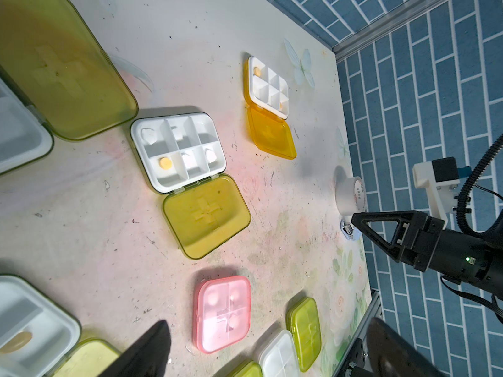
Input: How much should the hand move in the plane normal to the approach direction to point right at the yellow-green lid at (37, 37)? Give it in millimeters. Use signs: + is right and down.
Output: [-173, -120]
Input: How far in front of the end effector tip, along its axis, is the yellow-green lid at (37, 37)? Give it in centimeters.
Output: 13.3
